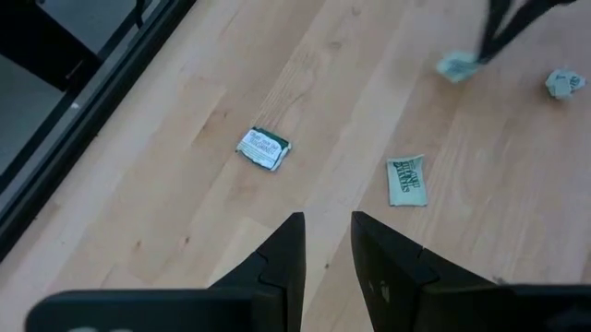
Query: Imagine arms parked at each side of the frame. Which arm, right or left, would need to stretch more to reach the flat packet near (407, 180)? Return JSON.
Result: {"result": "left"}
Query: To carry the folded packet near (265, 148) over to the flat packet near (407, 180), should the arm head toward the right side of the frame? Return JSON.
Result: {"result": "yes"}
